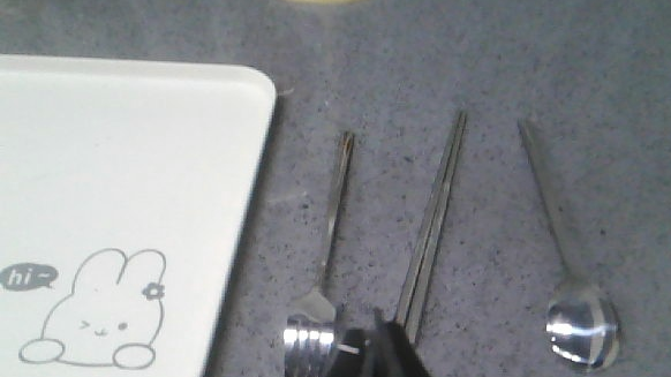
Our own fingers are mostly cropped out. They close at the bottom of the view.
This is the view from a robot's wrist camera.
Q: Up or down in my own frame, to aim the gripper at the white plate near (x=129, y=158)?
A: Down.
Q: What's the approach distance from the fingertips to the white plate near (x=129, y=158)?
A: 25.9 cm.
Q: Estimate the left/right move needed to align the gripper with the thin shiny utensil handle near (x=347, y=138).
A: 1.7 cm to the left.
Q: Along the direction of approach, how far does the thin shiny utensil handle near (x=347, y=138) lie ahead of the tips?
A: 27.8 cm.
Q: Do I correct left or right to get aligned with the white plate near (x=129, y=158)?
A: Left.
